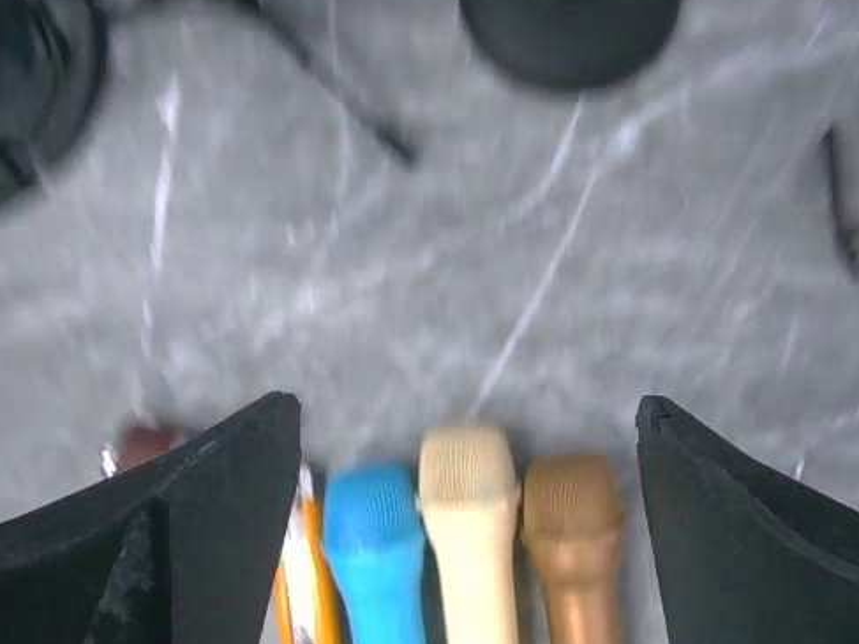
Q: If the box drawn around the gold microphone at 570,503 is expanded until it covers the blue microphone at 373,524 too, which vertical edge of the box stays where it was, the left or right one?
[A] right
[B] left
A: A
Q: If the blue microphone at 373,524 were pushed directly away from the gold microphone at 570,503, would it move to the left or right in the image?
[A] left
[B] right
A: A
